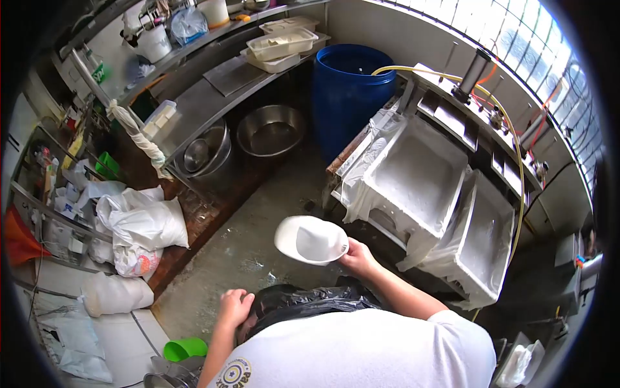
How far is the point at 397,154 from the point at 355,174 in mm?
216

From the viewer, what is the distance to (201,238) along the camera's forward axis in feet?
4.840

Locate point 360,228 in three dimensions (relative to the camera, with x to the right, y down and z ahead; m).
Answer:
(0.428, 0.244, 1.510)

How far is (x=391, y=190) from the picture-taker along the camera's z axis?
0.733m

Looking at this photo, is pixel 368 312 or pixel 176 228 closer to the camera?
pixel 368 312

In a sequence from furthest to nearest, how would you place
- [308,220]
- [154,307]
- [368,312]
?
[154,307], [308,220], [368,312]

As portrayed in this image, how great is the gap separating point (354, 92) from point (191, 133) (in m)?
0.965

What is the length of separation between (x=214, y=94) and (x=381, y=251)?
171.3 centimetres

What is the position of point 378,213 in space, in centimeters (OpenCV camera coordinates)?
(28.3, 6.0, 73.3)

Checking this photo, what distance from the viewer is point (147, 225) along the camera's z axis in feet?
3.578

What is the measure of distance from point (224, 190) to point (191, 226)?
0.427 meters

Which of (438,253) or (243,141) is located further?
(243,141)

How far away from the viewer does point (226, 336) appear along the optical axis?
1.278 feet

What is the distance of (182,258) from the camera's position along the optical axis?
142.5cm

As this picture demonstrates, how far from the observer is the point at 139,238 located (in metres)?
1.057

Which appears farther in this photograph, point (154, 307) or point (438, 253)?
point (154, 307)

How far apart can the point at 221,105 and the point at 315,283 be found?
1.327 metres

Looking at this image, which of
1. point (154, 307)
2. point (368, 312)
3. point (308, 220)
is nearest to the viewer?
point (368, 312)

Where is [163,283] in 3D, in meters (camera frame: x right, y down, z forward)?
(-1.283, 0.779, 1.337)

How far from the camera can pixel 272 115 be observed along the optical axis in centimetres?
163.0

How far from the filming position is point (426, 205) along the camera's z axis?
72.3cm

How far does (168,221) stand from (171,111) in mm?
826

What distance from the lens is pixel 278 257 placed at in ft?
4.822
